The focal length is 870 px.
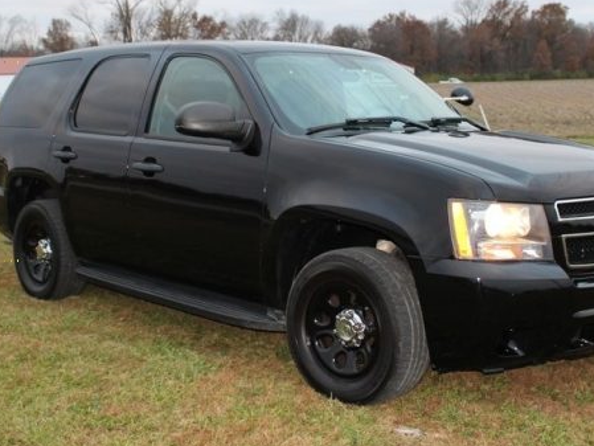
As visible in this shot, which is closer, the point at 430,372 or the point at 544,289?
the point at 544,289

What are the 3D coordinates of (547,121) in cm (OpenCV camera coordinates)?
(1040, -425, 3649)

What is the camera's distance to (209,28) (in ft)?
202

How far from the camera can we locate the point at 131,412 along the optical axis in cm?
410

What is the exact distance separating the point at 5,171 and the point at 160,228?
77.7 inches

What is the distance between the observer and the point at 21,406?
417 cm

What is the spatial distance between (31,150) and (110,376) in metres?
2.25

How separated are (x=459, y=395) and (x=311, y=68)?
203cm

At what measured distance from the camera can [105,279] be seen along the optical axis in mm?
5595

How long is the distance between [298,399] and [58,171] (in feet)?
8.43

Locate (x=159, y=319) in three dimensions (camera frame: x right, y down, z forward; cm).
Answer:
(-92, 65, 583)

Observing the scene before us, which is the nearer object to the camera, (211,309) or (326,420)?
(326,420)

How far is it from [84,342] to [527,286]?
8.95 ft

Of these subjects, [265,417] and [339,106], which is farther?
[339,106]

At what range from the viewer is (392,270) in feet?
13.2

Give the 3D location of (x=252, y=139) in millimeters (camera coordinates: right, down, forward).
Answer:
(-237, -439, 4568)

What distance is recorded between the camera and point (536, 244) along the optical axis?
3.87 metres

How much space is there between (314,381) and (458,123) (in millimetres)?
1859

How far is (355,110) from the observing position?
4.87 meters

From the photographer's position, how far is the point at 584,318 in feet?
12.7

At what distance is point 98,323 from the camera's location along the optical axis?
5.66 metres
